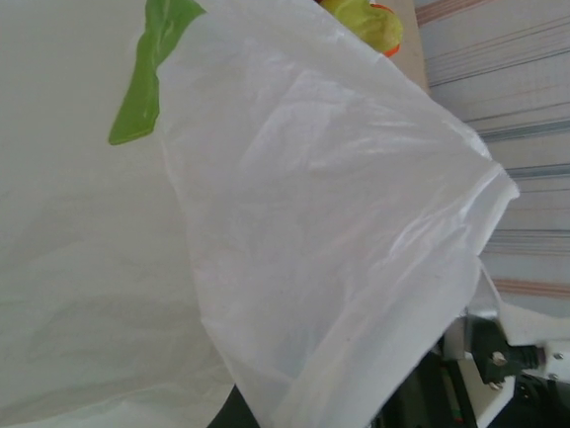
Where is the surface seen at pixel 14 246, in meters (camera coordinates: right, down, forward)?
(-0.154, 0.018, 0.212)

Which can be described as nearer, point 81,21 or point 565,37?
point 81,21

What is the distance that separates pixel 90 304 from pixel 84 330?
1.6 centimetres

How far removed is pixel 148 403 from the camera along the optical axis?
26.7cm

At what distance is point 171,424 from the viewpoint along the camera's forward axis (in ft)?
0.903

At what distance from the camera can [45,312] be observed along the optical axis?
0.223 meters

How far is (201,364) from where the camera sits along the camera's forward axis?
0.985 ft

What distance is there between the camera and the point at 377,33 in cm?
36.5

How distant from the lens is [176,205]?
0.289m

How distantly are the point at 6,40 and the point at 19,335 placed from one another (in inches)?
6.60

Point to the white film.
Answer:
[307,225]

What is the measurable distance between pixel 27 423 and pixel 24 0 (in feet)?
0.801

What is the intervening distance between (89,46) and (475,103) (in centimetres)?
61.8

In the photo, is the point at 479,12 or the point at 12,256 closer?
the point at 12,256

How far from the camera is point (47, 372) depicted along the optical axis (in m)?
0.223

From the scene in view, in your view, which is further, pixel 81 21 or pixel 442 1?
pixel 442 1

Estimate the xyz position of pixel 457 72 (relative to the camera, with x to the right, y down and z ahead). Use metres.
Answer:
(0.293, -0.240, 0.656)

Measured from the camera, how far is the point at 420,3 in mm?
650
